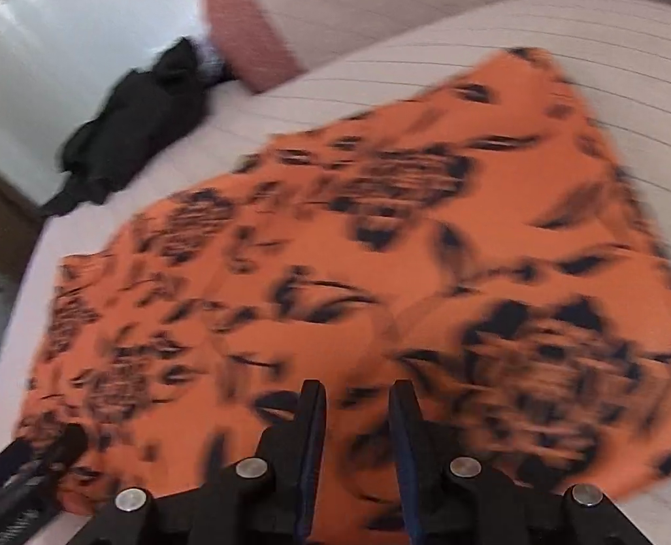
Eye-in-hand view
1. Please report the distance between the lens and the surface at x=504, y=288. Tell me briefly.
The camera is 12.9 cm from the surface at x=504, y=288.
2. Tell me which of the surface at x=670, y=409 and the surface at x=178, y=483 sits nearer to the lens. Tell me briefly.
The surface at x=670, y=409, I think.
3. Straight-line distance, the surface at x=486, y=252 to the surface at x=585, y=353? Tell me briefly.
Looks like 5.4 cm.
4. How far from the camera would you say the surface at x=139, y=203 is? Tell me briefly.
About 42.9 cm.
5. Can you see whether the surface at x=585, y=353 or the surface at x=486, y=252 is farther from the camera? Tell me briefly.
the surface at x=486, y=252
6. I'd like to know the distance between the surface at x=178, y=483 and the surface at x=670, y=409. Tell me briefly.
19.2 cm
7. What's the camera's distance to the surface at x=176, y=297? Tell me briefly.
Around 23.6 cm.
